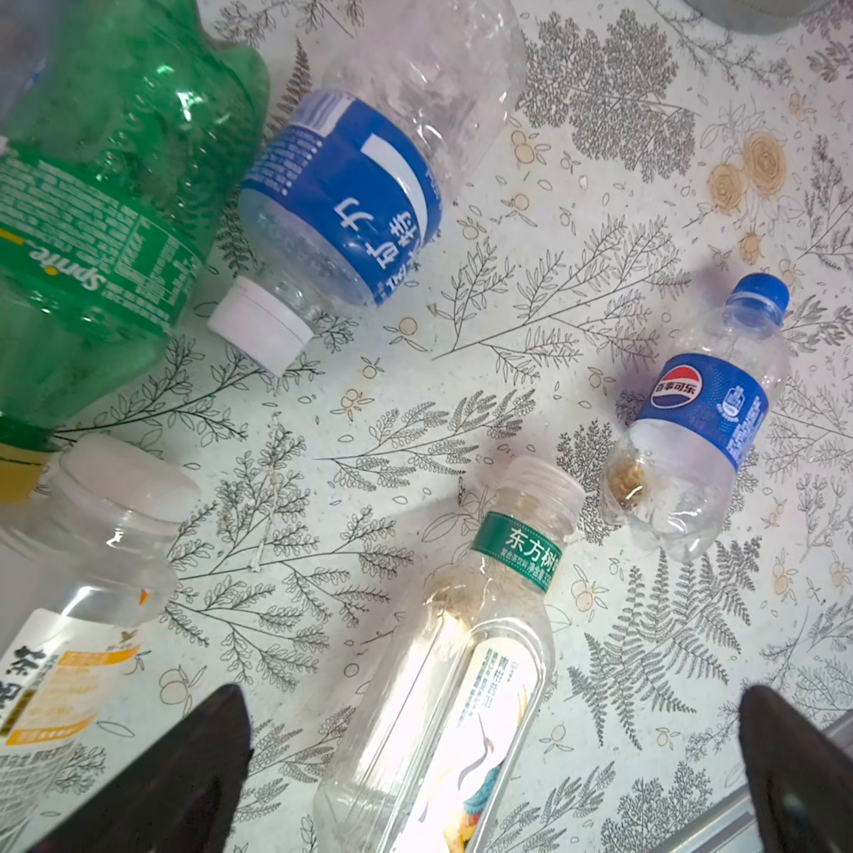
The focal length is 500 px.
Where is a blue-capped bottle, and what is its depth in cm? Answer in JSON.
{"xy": [676, 460], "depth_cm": 23.5}
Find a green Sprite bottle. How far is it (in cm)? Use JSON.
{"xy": [70, 244], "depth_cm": 14.2}
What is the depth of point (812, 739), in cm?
7.7
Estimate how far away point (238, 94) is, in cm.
17.0
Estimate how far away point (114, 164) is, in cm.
14.8
